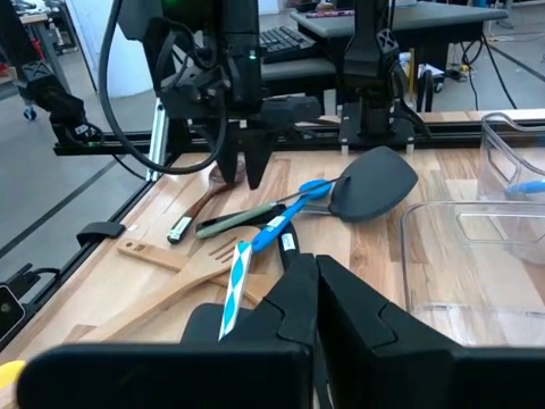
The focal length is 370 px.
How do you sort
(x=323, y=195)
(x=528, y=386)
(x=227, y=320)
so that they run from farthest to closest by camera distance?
(x=323, y=195) → (x=227, y=320) → (x=528, y=386)

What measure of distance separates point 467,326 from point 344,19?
0.91 meters

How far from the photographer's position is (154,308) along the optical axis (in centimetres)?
36.2

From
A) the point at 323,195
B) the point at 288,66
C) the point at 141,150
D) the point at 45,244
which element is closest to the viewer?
the point at 323,195

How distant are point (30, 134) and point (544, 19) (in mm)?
6708

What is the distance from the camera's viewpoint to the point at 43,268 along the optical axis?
42.2 centimetres

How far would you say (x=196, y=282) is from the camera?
0.39 meters

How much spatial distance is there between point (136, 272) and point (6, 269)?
1.91m

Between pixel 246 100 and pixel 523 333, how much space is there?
0.33 m

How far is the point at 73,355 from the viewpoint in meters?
0.04

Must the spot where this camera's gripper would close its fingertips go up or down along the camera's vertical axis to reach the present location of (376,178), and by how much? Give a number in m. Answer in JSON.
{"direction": "up", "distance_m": 0.051}

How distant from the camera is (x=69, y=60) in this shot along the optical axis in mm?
4981

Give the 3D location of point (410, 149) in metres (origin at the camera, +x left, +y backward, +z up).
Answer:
(-0.228, -0.605, 0.091)

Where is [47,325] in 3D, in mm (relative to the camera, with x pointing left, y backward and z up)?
(226, -374, -121)

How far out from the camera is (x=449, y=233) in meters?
0.42

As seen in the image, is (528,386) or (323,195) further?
(323,195)

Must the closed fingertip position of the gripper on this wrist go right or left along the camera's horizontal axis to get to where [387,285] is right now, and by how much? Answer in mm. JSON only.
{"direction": "right", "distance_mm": 103}

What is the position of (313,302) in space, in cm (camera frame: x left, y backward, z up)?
(-0.8, -7.4, -2.0)

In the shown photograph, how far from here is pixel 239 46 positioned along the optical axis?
0.35 m

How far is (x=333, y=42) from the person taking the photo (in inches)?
35.52

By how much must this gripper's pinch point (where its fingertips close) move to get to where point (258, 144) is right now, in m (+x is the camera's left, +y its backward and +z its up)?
(0.028, -0.280, 0.081)

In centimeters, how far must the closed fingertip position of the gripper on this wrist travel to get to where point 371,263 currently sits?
30.8

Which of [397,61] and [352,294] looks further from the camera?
[397,61]

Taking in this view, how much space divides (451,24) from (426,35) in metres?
0.06

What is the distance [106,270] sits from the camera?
1.437 ft

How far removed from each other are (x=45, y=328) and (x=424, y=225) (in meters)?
0.43

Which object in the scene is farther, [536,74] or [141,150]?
[536,74]
